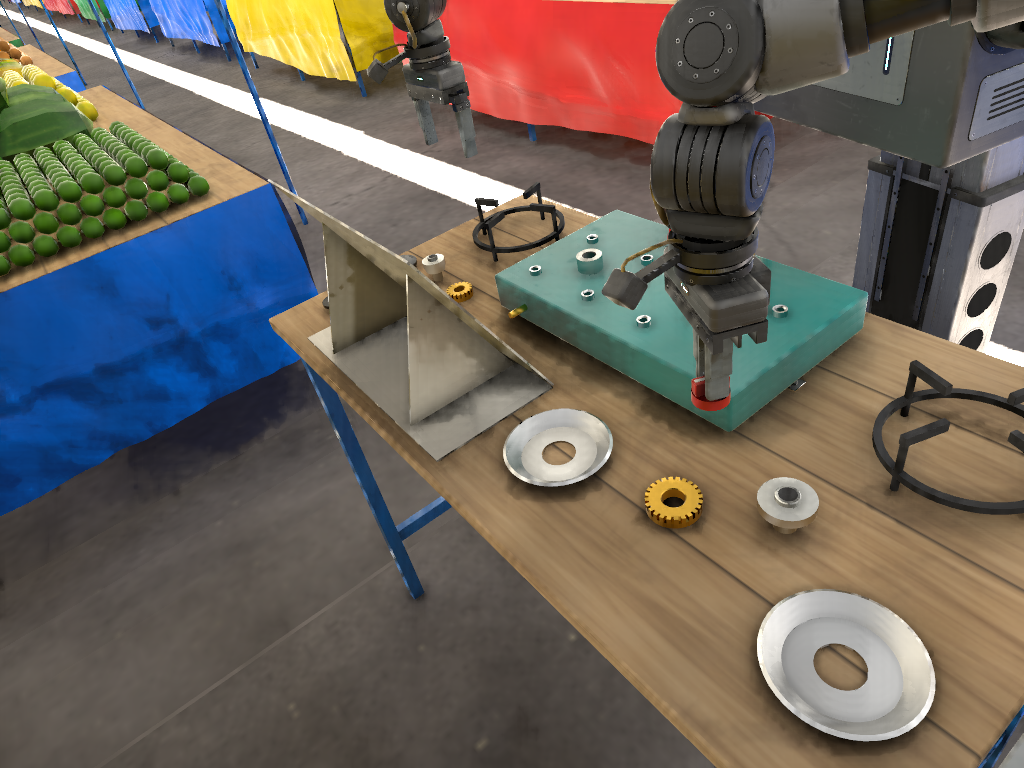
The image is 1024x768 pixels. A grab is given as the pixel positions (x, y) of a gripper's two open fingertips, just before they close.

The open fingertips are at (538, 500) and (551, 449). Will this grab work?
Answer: Yes

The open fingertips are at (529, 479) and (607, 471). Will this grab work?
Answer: No

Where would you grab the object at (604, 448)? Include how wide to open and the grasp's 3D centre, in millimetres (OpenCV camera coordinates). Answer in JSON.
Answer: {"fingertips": [[540, 501], [552, 448]], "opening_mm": 85, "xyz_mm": [40, 105, 800]}

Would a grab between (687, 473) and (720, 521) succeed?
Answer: No

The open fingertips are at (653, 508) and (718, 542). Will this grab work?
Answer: No

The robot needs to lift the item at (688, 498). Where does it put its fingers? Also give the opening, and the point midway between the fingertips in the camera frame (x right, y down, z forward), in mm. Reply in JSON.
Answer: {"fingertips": [[636, 505], [712, 505]], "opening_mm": 80, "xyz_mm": [173, 130, 731]}

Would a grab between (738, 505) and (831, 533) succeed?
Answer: Yes

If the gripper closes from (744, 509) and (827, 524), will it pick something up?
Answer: Yes

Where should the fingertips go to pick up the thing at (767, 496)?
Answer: [[745, 508], [827, 521]]

